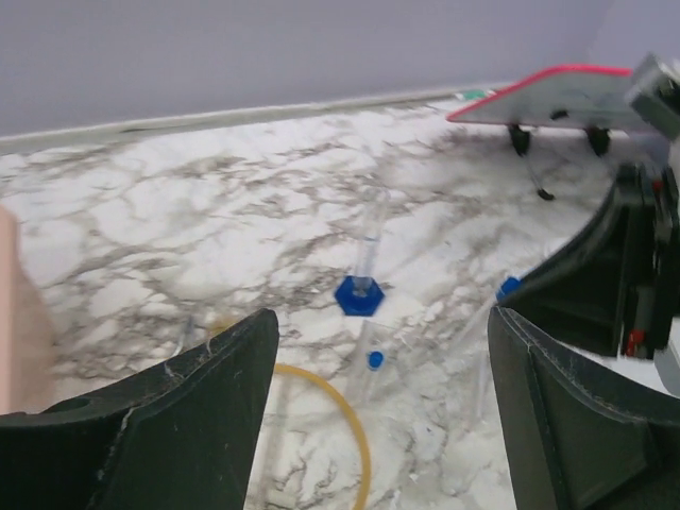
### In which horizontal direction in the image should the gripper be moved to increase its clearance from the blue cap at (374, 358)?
right

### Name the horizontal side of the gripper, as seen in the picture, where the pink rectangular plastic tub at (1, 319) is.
left

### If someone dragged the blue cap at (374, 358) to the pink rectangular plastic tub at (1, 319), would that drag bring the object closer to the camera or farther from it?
closer

